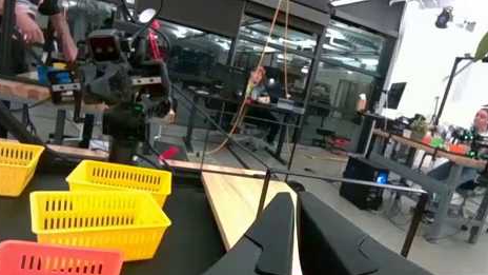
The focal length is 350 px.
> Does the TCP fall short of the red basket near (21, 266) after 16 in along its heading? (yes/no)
no
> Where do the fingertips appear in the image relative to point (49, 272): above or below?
above
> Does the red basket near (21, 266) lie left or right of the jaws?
left
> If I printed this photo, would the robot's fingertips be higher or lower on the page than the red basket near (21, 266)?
higher
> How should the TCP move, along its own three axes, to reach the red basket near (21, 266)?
9.8 in to the left / 6.3 in down / 6.9 in forward
